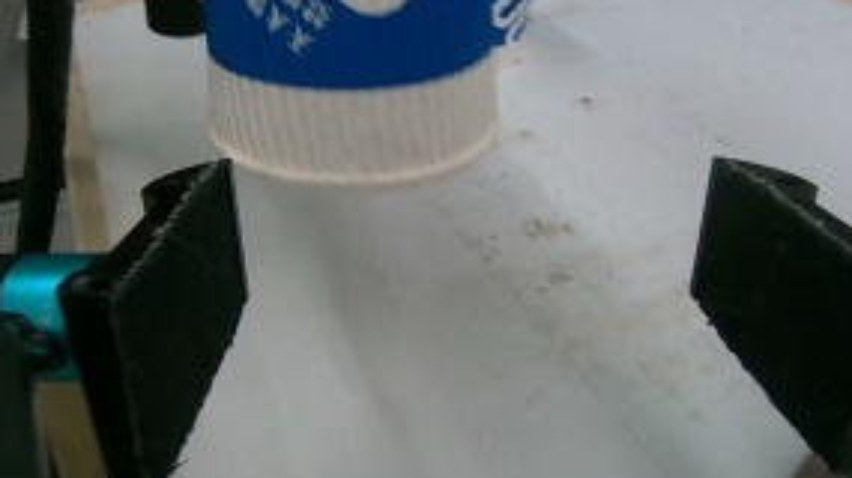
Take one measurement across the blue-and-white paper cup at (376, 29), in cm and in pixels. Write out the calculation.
Physical size ~ 6.2 cm
Opposite edges: (207, 29), (488, 29)
Size in pixels = 488 - 207 = 281 px
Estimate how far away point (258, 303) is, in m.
0.26
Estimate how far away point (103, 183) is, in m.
0.33
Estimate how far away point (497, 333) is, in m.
0.24
